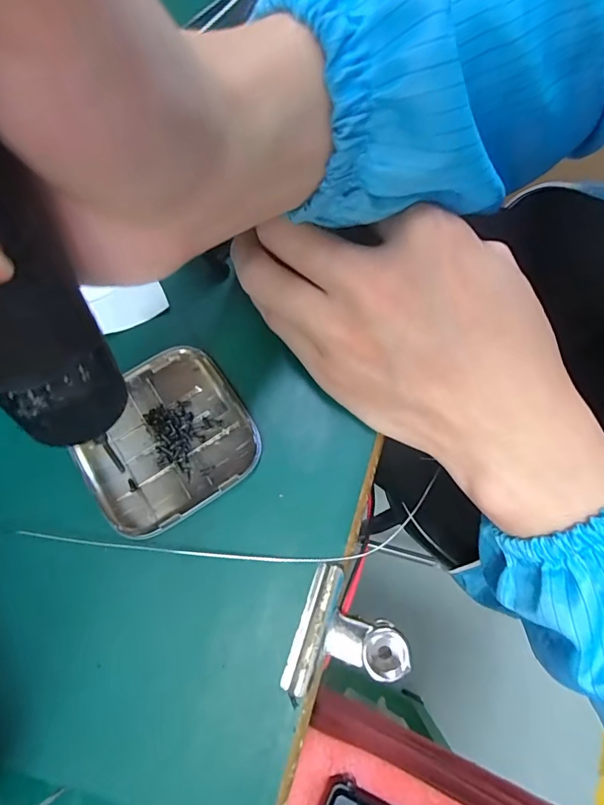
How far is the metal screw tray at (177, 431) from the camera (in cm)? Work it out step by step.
Endpoints: (90, 489), (235, 392)
Actual size ≈ 7.7 cm
Size in pixels = √((235 − 90)² + (489 − 392)²) = 174 px
Focal length ≈ 470 px
Depth = focal length × actual size / size in pixels = 470 × 7.7 / 174 = 20.8 cm
